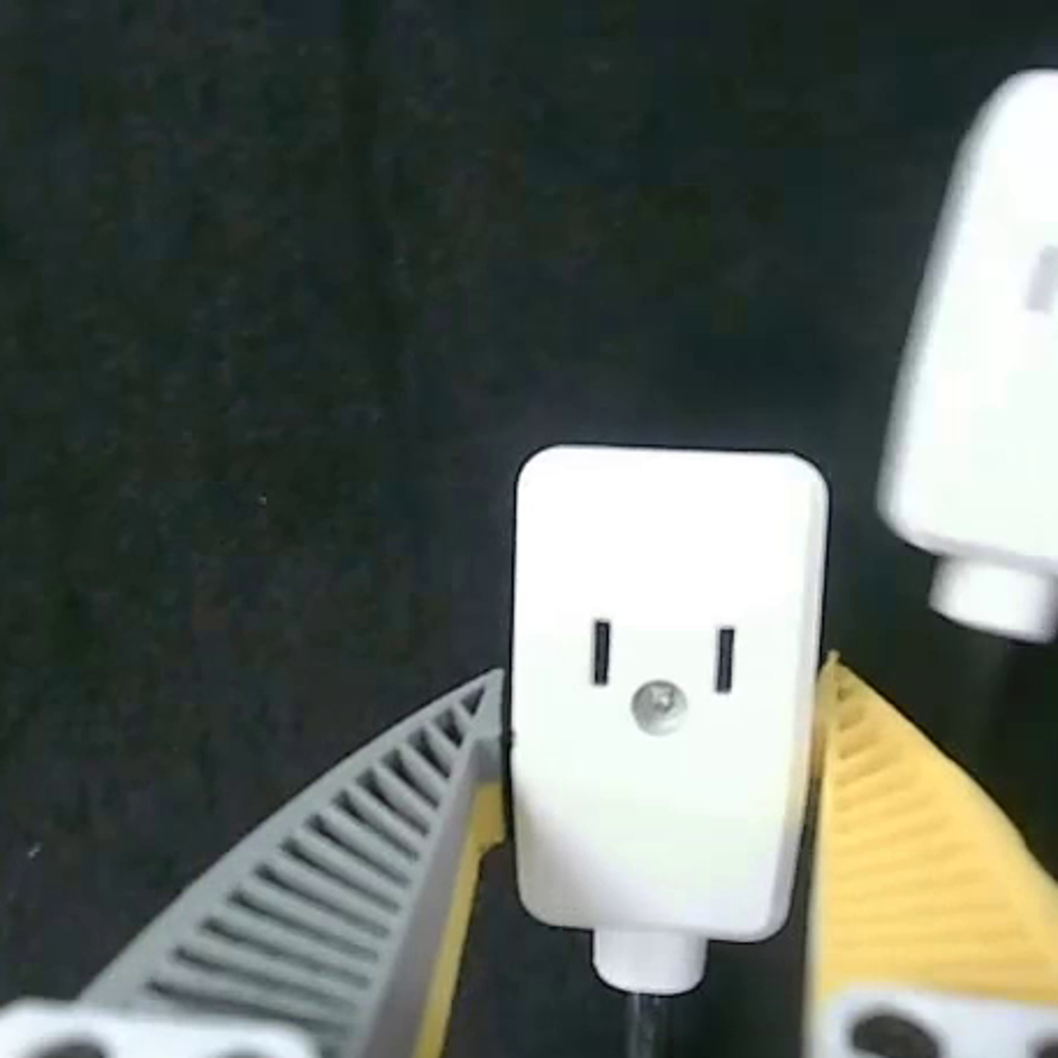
Estimate the actual length of the socket.
(A) 3.2 cm (B) 17.2 cm (C) 5.5 cm (D) 9.8 cm
(C)
Determine whether the socket is wider than 6 cm.
(A) No (B) Yes
(A)
If I'm looking through this camera, how far away is the socket?
(A) 1.8 cm (B) 10.6 cm (C) 3.2 cm (D) 5.8 cm
(B)
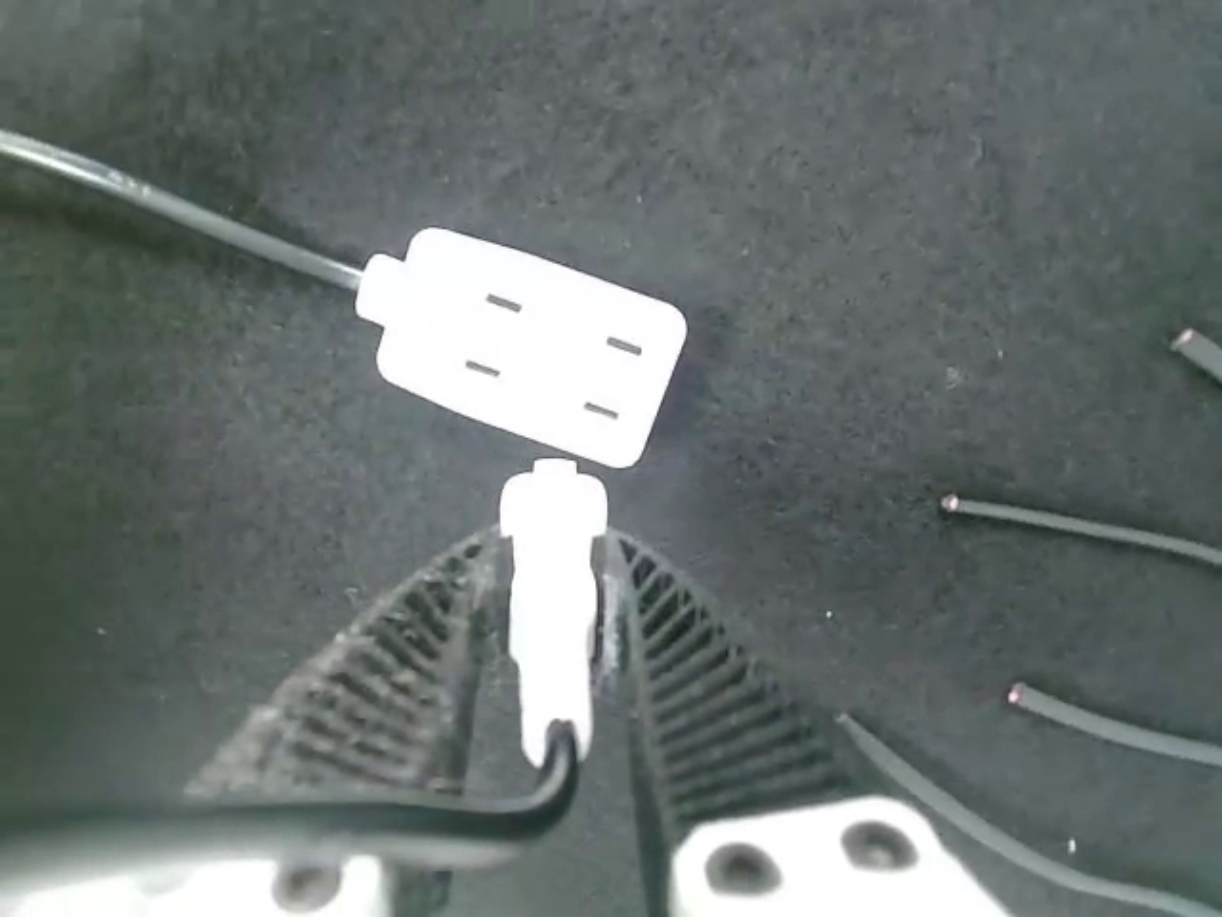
Estimate the actual length of the white outlet socket.
(A) 2.6 cm (B) 3.8 cm (C) 5.7 cm (D) 1.7 cm
(C)
Determine whether the white outlet socket is wider than 1 cm.
(A) No (B) Yes
(B)
If I'm looking through this camera, how far away is the white outlet socket?
(A) 23.2 cm (B) 35.7 cm (C) 15.1 cm (D) 54.9 cm
(C)
